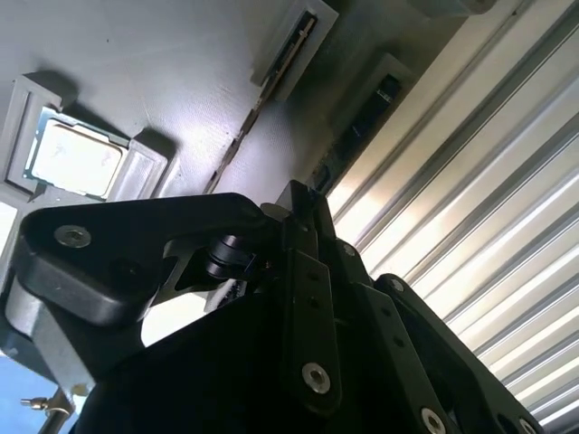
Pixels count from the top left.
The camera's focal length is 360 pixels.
Relative to the camera, the spot at 452,327 sits at a depth of 0.225m.
The z-distance from the camera to the spot at 397,238 is 0.193m.
Measured point to point, the spot at 208,49 and the spot at 452,327 are 0.210m apart.
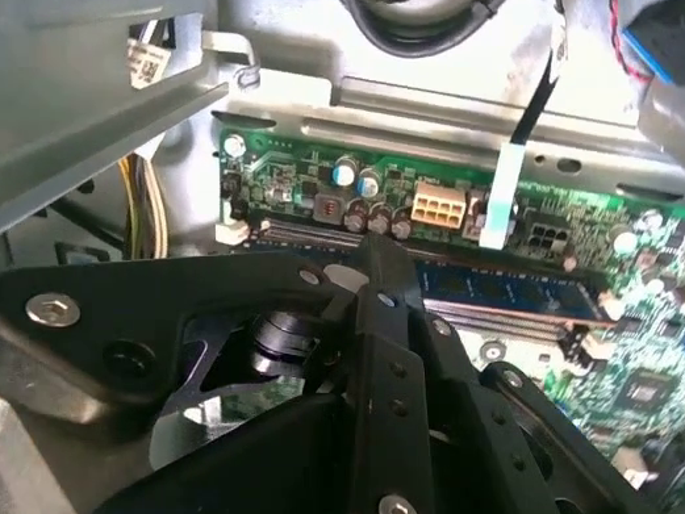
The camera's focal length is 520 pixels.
Relative to the camera, the spot at 669,197 sits at a depth of 0.189m.
The z-distance from the camera to the spot at 477,442 is 0.080m.
Measured point to point, the spot at 614,222 and the spot at 669,197 are 0.023m apart.
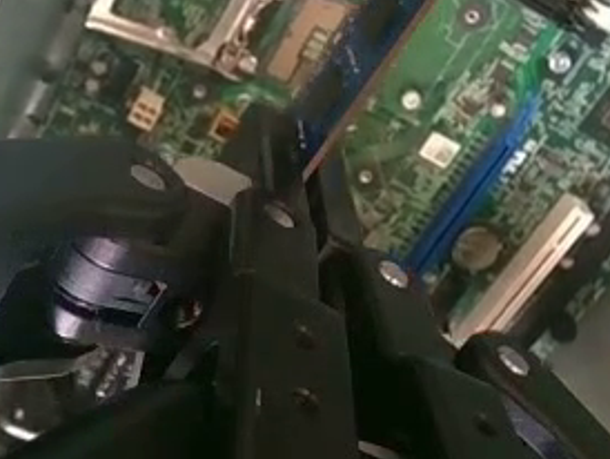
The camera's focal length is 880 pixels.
Relative to the camera, the spot at 221,132 sits at a depth of 0.341m.
The z-distance from the camera to the spot at 217,96 is 0.338m.
Measured point to point, the spot at 323,5 and the spot at 50,342 are 0.239m apart.
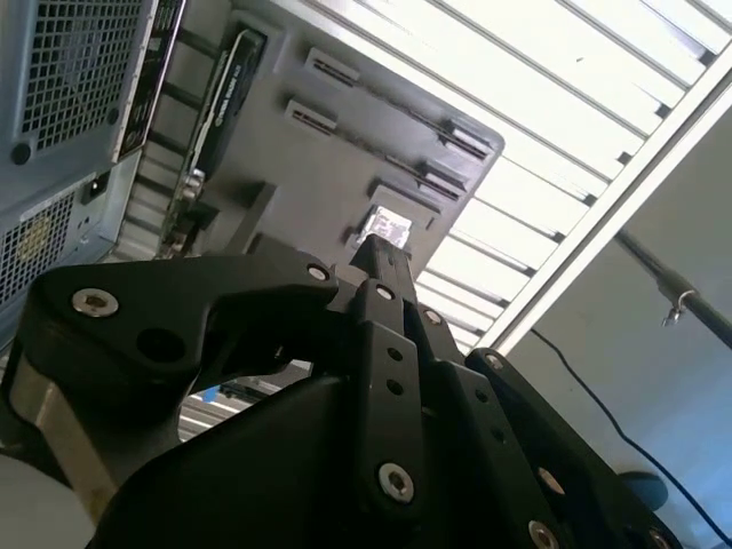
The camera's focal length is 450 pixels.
Relative to the camera, the spot at 127,92 sits at a depth of 0.274m.
The z-distance from the camera to the spot at 455,143 is 0.323m.
Measured point to point, the spot at 230,153 and the spot at 476,77 are 0.191m apart.
